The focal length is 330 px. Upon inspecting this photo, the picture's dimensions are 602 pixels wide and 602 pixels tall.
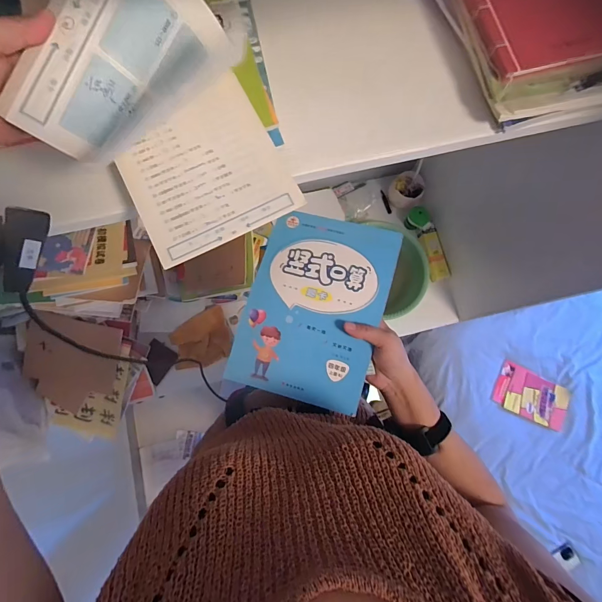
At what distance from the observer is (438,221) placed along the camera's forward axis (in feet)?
3.220

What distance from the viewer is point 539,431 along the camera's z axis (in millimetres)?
1209

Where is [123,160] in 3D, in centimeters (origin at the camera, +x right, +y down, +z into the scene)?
(-19.5, -15.4, 36.4)

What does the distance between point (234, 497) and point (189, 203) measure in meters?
0.289

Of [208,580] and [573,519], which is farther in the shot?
[573,519]

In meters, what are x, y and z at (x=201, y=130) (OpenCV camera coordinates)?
(-0.114, -0.195, 0.380)

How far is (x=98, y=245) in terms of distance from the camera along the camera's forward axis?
819mm

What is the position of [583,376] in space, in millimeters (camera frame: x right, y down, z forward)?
(1026, 275, 1206)

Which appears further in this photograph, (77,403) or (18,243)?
(77,403)

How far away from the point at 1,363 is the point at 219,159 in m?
0.876

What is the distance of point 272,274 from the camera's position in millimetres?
426

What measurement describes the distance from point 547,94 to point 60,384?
1177 mm

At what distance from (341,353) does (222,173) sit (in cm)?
25.3

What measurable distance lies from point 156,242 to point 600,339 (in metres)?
1.550

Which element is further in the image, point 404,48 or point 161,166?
point 404,48

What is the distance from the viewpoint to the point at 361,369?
0.407 m

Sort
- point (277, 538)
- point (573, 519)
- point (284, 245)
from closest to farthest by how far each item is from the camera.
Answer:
point (277, 538) < point (284, 245) < point (573, 519)

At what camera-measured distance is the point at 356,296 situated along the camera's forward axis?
41.3 centimetres

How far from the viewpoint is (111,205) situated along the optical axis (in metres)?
0.393

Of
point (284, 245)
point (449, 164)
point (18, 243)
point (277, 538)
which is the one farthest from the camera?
point (449, 164)

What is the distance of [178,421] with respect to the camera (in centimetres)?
140.7

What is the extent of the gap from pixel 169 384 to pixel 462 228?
1.233 metres

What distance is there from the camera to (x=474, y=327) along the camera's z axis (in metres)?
1.246
